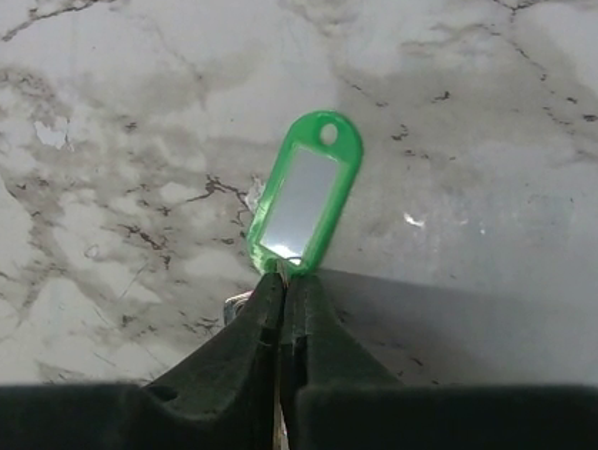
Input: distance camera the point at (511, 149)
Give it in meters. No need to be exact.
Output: 0.13
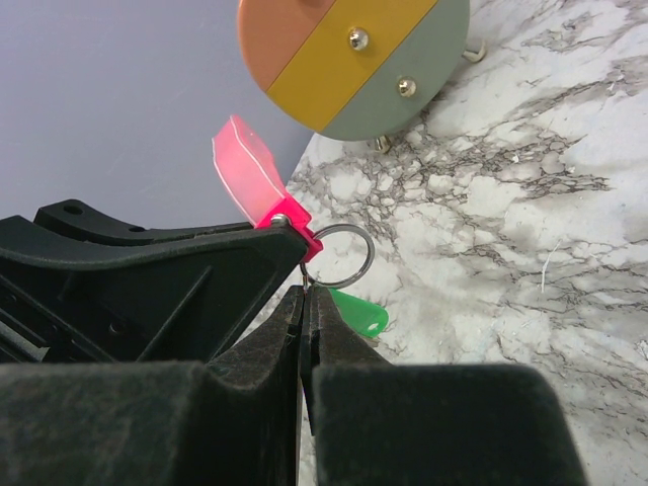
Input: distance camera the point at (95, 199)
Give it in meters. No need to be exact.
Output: 0.65
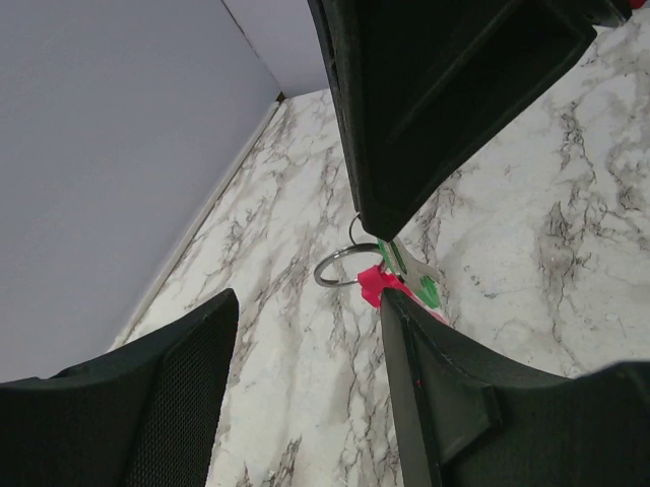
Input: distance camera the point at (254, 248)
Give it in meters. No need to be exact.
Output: 0.53
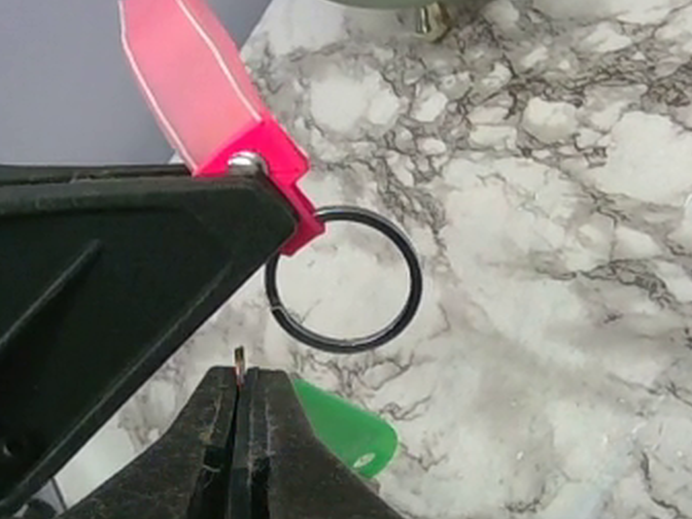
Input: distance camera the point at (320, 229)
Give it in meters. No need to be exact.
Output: 0.15
